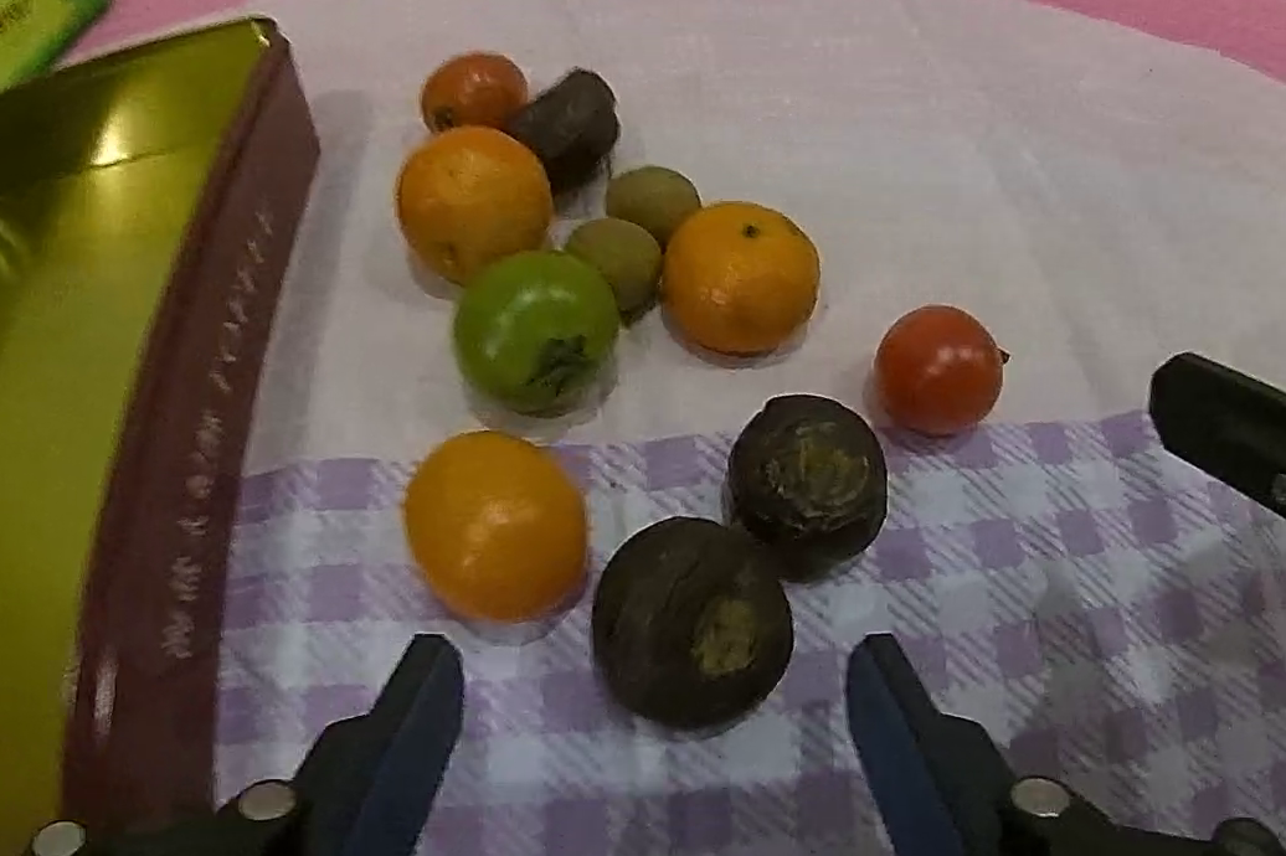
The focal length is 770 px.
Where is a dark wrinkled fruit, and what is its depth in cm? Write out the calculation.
Location: (694, 624)
Opposite edges: (692, 519), (692, 728)
Size in pixels = 728 − 519 = 209 px
True size ≈ 3.9 cm
Distance = focal length × true size ÷ size in pixels = 770 × 3.9 ÷ 209 = 14.4 cm
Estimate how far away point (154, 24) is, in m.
0.27
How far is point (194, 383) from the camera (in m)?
0.14
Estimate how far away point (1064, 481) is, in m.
0.18
